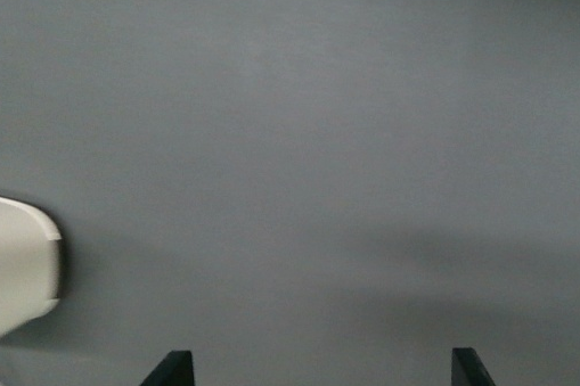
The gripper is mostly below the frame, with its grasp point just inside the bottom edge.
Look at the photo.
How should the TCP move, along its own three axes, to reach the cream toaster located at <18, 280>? Left by 317 millimeters, then down by 29 millimeters, then forward by 263 millimeters
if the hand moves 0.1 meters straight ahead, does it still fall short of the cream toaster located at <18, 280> Yep
